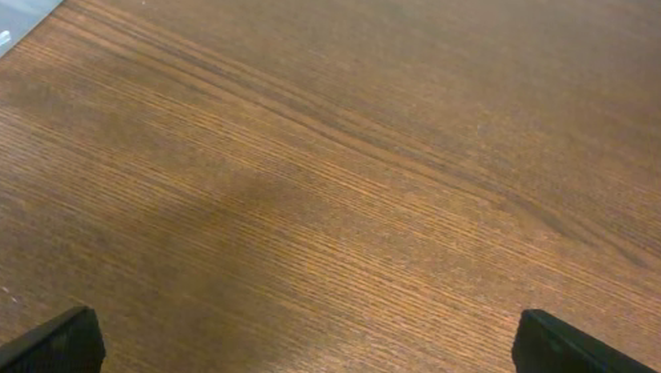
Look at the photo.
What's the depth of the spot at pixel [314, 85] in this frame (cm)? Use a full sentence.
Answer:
The distance between the lens and the spot at pixel [314, 85] is 28.3 centimeters.
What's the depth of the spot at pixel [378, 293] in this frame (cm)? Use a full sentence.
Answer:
The distance between the lens and the spot at pixel [378, 293] is 21.9 centimeters.
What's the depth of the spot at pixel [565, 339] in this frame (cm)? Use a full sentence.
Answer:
The distance between the lens and the spot at pixel [565, 339] is 8.1 centimeters.
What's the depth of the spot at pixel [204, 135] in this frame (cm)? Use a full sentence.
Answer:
The distance between the lens and the spot at pixel [204, 135] is 23.9 centimeters.
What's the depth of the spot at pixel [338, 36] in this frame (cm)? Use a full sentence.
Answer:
The distance between the lens and the spot at pixel [338, 36] is 31.7 centimeters.
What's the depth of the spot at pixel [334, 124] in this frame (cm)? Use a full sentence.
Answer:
The distance between the lens and the spot at pixel [334, 124] is 27.0 centimeters.
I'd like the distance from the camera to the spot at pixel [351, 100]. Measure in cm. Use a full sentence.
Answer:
The depth of the spot at pixel [351, 100] is 28.5 centimeters.
